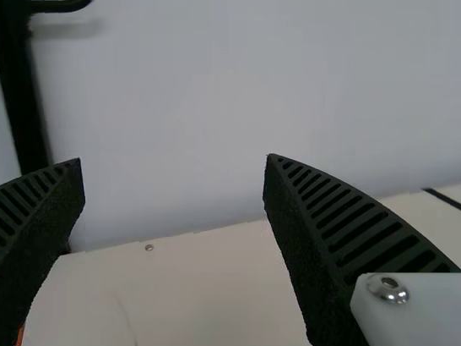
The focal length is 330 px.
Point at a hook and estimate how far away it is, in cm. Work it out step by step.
Pixel: (62, 5)
Opposite edges: (25, 6), (92, 1)
Apparent size = √((92 − 25)² + (6 − 1)²) = 67 px
Actual size ≈ 9.1 cm
Distance = focal length × actual size ÷ apparent size = 330 × 9.1 ÷ 67 = 44.8 cm
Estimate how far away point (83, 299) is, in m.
0.445
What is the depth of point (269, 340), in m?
0.390
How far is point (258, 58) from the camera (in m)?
0.571
